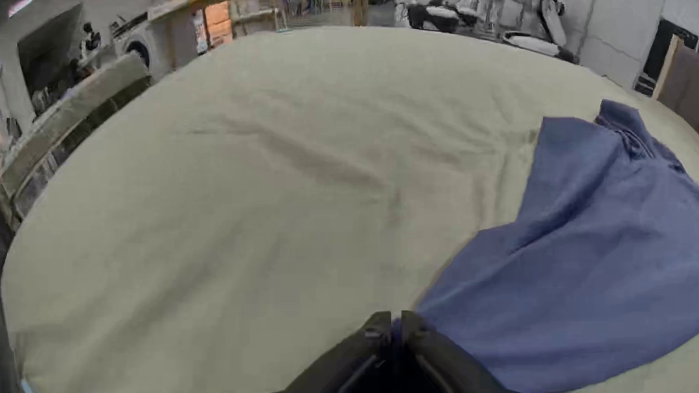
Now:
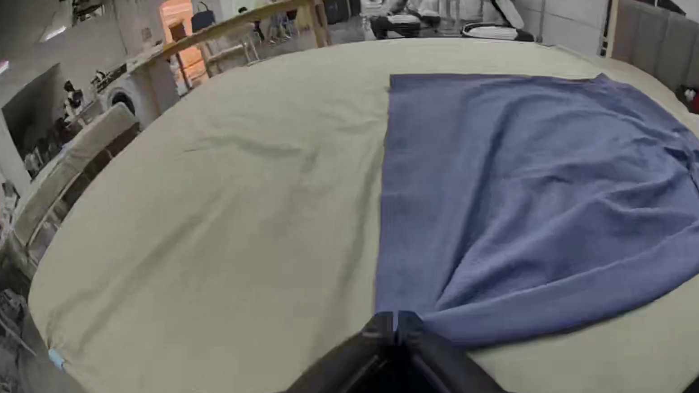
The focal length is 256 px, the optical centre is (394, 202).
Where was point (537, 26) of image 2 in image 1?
[576, 46]
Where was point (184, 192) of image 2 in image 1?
[180, 207]
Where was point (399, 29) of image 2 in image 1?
[436, 21]
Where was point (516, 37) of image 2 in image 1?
[557, 54]
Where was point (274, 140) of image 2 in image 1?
[313, 152]
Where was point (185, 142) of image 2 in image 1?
[191, 121]
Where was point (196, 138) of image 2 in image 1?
[204, 119]
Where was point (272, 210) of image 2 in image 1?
[319, 292]
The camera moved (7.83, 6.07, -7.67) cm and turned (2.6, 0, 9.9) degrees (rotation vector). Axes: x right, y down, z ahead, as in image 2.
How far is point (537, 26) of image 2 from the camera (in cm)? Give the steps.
Match in image 1: (576, 46)
Lens distortion: too large to triangulate
Depth by eye ≈ 250.0 cm
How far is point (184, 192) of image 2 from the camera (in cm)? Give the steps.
Match in image 1: (180, 207)
Lens distortion: too large to triangulate
Depth by eye ≈ 26.2 cm
